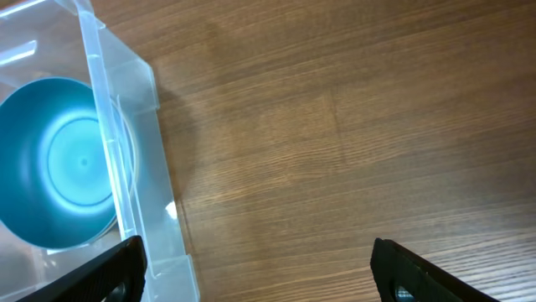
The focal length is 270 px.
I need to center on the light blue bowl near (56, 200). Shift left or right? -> Should be left.
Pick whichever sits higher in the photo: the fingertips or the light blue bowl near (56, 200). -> In the photo, the light blue bowl near (56, 200) appears higher than the fingertips.
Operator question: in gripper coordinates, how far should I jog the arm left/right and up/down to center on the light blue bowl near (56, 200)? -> It's 282 mm left and 140 mm down.
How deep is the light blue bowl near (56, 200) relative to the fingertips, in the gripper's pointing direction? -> Around 227 mm to go.
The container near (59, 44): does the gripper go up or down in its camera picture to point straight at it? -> In the picture, up.
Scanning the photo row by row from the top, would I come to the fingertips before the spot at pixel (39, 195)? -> No.
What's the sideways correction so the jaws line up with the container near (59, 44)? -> Something like 236 mm left.
